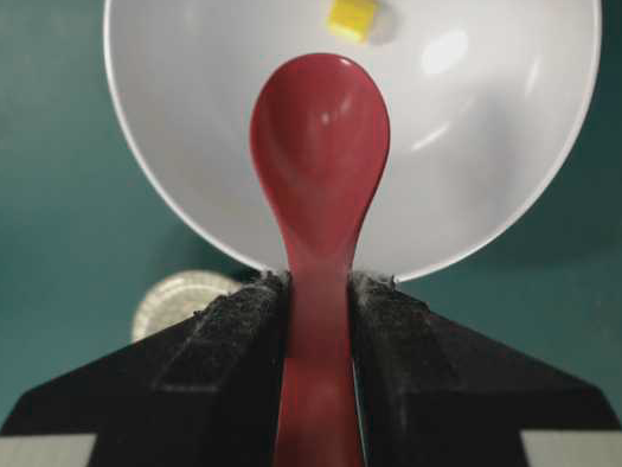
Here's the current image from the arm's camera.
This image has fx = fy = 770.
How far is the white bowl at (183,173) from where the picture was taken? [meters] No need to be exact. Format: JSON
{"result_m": 0.25}
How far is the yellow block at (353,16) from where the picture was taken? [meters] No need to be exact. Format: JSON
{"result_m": 0.26}
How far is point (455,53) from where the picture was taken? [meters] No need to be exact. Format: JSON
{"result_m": 0.26}
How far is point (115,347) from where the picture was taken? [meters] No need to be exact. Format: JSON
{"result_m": 0.34}
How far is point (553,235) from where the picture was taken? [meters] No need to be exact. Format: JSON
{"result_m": 0.28}
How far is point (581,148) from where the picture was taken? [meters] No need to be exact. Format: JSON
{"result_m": 0.27}
